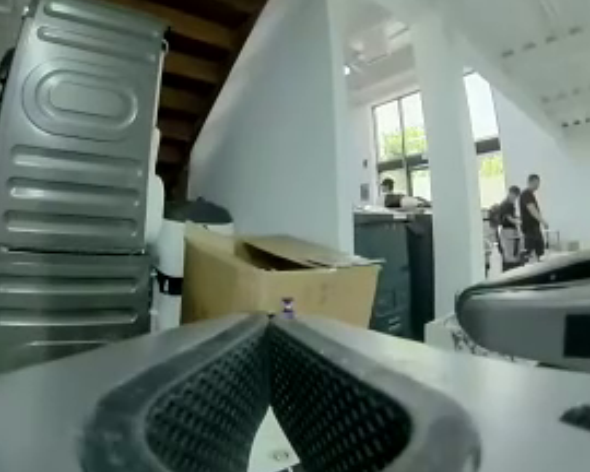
Find the depth of point <381, 79>. -> Depth: 464 centimeters.
Find the depth of point <457, 178>. -> Depth: 180 centimeters.
Find the depth of point <470, 263>. -> Depth: 177 centimeters.
Find the depth of the ribbed metal cabinet at <71, 184>. -> Depth: 80 centimeters.
